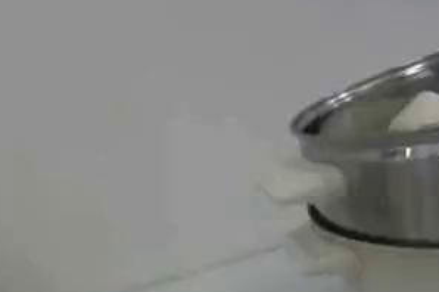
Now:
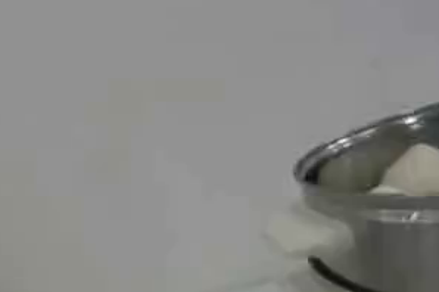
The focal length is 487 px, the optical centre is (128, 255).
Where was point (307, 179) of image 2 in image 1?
[305, 131]
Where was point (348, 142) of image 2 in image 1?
[348, 96]
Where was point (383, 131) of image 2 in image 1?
[385, 84]
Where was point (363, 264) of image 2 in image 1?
[357, 208]
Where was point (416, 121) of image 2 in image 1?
[419, 71]
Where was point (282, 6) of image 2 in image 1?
out of view
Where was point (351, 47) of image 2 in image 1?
[356, 3]
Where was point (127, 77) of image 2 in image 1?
[131, 48]
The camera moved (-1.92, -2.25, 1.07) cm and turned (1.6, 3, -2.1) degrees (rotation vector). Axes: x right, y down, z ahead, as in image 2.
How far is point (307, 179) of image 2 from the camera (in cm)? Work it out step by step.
Match in image 1: (305, 131)
Lens distortion: small
With the camera's turn undone = (305, 131) rotated by (-1.6, -3, 2.1) degrees = (280, 153)
Parallax in x = 280 - 307 = -27 px
Pixels from centre = 280 - 128 = 152 px
Depth = (focal length * move right - pixels from centre * move ahead) / parallax = (487 * (-1.92) - 152 * 1.07) / (-27) = (-935.04 - 162.64) / (-27) = -1097.68 / (-27) = 40.7 cm
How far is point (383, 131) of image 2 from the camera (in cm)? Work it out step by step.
Match in image 1: (385, 84)
Lens distortion: small
With the camera's turn undone = (385, 84) rotated by (-1.6, -3, 2.1) degrees = (357, 112)
Parallax in x = 357 - 383 = -26 px
Pixels from centre = 357 - 128 = 229 px
Depth = (focal length * move right - pixels from centre * move ahead) / parallax = (487 * (-1.92) - 229 * 1.07) / (-26) = (-935.04 - 245.03) / (-26) = -1180.07 / (-26) = 45.4 cm
